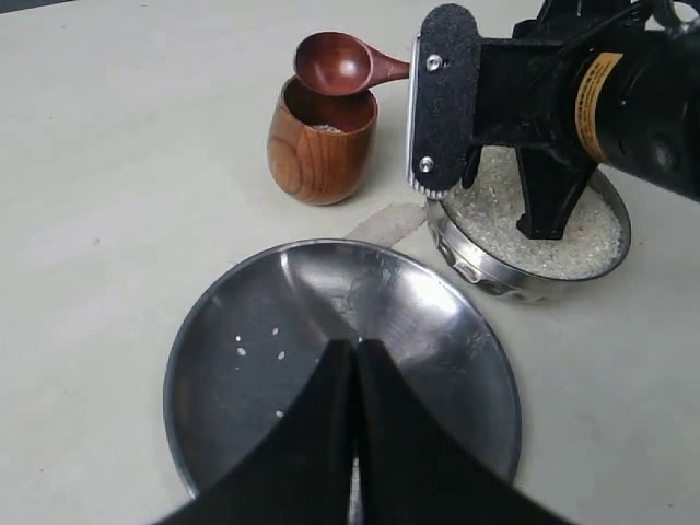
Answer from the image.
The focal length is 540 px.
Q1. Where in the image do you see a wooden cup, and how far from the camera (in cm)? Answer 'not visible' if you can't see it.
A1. (321, 148), 34.5 cm

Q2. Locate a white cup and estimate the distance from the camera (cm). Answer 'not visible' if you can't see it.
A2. not visible

